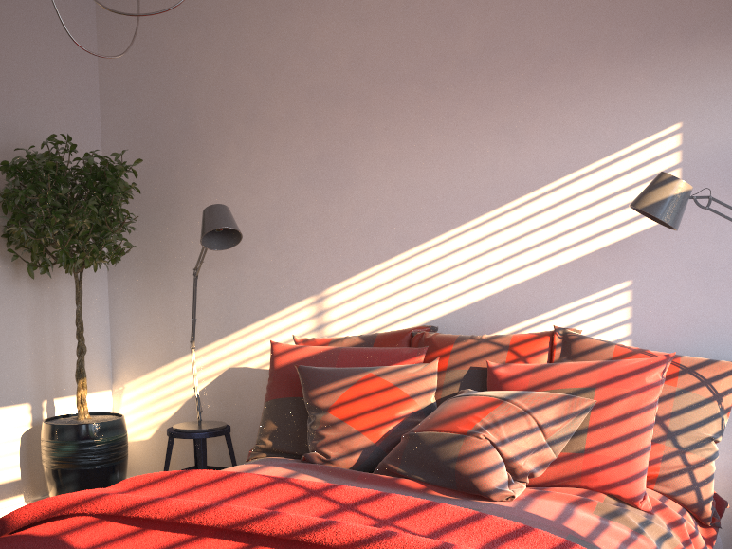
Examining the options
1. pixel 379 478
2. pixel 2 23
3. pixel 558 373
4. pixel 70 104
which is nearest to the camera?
pixel 379 478

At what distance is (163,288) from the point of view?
4888 millimetres

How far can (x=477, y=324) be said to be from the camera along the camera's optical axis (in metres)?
3.94

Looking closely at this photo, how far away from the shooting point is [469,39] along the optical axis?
3.97m

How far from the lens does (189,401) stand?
15.7 ft

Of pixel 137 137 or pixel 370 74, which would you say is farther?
pixel 137 137

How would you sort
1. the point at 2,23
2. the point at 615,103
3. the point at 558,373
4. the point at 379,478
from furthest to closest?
1. the point at 2,23
2. the point at 615,103
3. the point at 558,373
4. the point at 379,478

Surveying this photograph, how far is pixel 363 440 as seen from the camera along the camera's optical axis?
10.5 ft

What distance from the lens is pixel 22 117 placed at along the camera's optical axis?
4626mm

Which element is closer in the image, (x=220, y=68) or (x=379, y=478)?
(x=379, y=478)

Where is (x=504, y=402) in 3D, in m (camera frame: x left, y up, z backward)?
(-0.49, -0.45, -2.96)

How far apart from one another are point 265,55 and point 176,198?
3.12ft

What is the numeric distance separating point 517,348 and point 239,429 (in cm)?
181

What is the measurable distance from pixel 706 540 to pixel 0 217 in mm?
3511

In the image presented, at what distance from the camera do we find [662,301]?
354cm

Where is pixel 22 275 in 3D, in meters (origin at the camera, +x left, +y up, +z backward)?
(1.86, -0.01, -4.57)

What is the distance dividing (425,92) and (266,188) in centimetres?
101

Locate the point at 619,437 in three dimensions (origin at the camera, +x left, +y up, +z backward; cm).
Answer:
(-89, -57, -288)

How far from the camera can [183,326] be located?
15.8 ft

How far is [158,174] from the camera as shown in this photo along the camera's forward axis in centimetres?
489

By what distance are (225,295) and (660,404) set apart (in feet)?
8.09

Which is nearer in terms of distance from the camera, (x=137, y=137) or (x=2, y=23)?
(x=2, y=23)

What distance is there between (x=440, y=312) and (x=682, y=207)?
1.36 m
